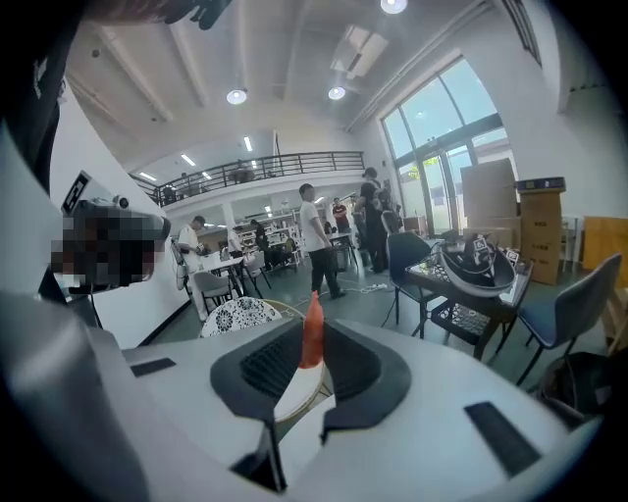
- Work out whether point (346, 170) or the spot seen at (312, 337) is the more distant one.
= point (346, 170)
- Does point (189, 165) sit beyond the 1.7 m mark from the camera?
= Yes
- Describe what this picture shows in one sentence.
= A wide-angle view from a gripper with black jaws around a red pointed object, in a bright, high-ceilinged room with people, tables, chairs, cardboard boxes and a railed upper level.
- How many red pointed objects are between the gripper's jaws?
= Just one
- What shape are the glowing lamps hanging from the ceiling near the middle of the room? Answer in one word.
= Round
